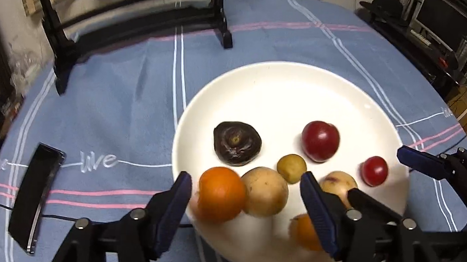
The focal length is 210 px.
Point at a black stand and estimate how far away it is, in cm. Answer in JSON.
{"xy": [138, 17], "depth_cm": 31.0}
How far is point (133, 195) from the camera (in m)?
0.166
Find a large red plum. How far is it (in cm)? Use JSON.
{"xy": [320, 140], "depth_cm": 18.5}
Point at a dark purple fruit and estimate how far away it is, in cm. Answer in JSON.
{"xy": [237, 143], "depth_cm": 19.1}
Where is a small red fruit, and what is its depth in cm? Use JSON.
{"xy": [373, 171], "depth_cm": 17.5}
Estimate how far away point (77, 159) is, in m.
0.188
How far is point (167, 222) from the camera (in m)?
0.072
